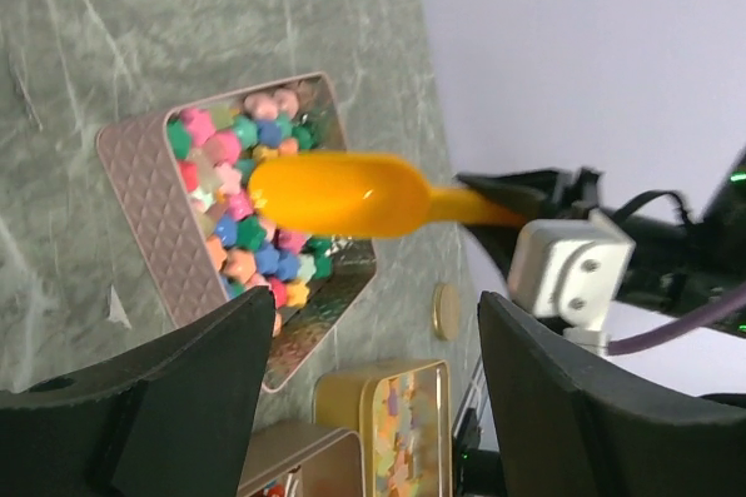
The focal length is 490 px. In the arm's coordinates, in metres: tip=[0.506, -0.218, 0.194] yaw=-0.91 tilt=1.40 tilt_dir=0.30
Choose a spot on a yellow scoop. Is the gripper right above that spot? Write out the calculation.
Yellow scoop: at (362, 195)
Spot straight below the gripper: (45, 325)
Gap right in the image: about 0.134 m
Gap up in the image: about 0.099 m
Image right, in the arm's axes = (cos(yaw), sin(yaw)) = (cos(-0.91), sin(-0.91)) = (0.614, -0.790)
Image up, in the arm's axes = (-sin(yaw), cos(yaw)) = (0.790, 0.614)
Move = gap right * image right + gap up * image up = 0.134 * (0.614, -0.790) + 0.099 * (0.790, 0.614) = (0.160, -0.045) m
Goal = tip + move = (0.506, -0.218) + (0.160, -0.045) = (0.666, -0.263) m
Length of the move = sqrt(0.160^2 + (-0.045)^2) = 0.166 m
Lined up (within 0.02 m)? 0.166 >= 0.02, so no
